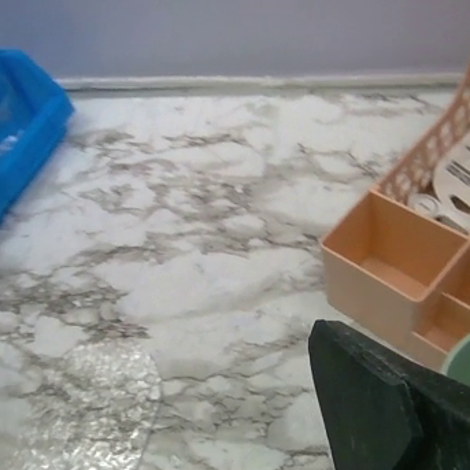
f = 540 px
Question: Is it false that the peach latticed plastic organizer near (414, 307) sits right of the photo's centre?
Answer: no

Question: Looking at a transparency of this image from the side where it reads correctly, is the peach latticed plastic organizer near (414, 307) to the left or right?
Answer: right

